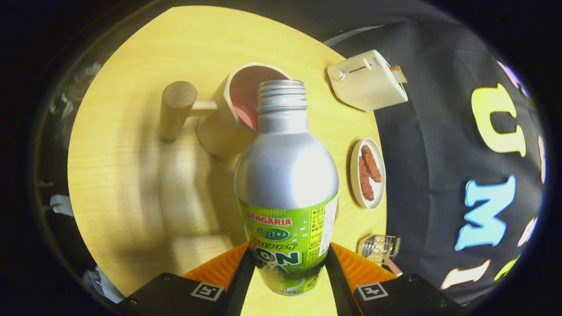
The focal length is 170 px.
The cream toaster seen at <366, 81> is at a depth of 35 cm.
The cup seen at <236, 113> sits 14 cm from the camera.
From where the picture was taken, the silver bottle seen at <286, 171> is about 8 cm away.
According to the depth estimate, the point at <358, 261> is 9 cm from the camera.
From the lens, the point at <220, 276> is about 8 cm away.
